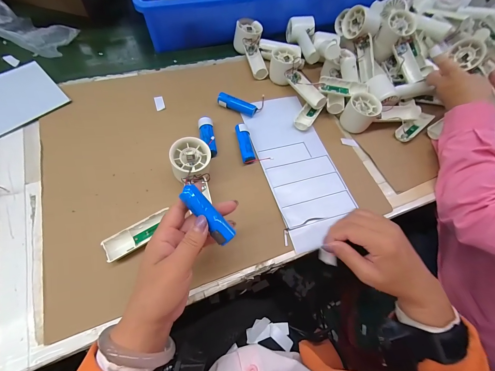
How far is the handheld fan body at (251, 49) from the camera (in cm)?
53.7
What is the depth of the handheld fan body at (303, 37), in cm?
55.6
